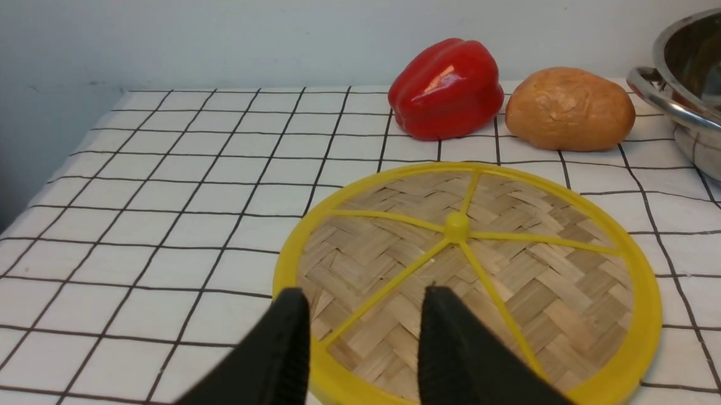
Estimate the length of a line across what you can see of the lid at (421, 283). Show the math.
True size ≈ 22.2 cm
Edges: (272, 283), (657, 283)
Size in pixels = 657 − 272 = 385 px
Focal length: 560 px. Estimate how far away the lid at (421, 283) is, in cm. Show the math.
Depth = focal length × true size / size in pixels = 560 × 22.2 / 385 = 32.3 cm
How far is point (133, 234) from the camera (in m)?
0.401
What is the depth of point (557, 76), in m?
0.441
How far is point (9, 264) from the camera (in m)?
0.381
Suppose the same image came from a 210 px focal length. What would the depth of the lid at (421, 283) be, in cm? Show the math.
Depth = focal length × true size / size in pixels = 210 × 22.2 / 385 = 12.1 cm
